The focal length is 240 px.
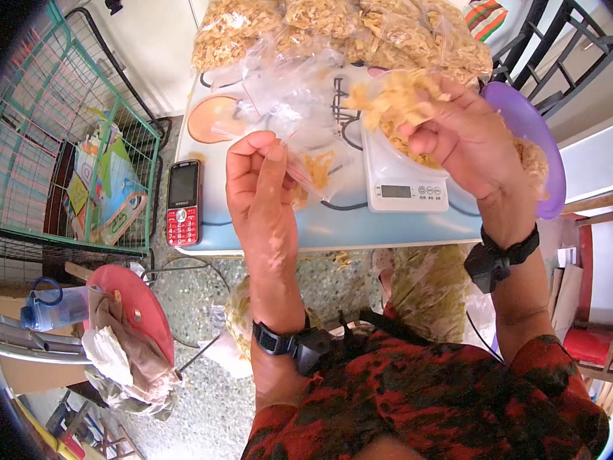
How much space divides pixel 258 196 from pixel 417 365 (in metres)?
0.275

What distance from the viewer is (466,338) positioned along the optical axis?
0.426 m

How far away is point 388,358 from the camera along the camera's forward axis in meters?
0.277

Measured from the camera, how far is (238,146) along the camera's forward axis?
0.209m

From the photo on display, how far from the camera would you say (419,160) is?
25.8 centimetres

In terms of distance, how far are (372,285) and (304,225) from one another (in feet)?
2.048

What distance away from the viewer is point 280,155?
0.667ft

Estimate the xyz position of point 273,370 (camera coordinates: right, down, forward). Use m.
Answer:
(-0.043, 0.172, 0.251)

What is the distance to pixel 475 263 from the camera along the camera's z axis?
0.194 metres

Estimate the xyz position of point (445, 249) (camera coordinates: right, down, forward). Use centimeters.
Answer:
(24.0, 3.5, 35.8)

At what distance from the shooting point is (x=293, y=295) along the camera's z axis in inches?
10.02

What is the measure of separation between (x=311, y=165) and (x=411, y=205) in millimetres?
159

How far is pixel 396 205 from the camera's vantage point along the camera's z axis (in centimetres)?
32.0

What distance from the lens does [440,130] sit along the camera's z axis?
18.4cm

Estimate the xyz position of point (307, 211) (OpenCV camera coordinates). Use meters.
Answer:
(0.002, -0.025, 0.317)
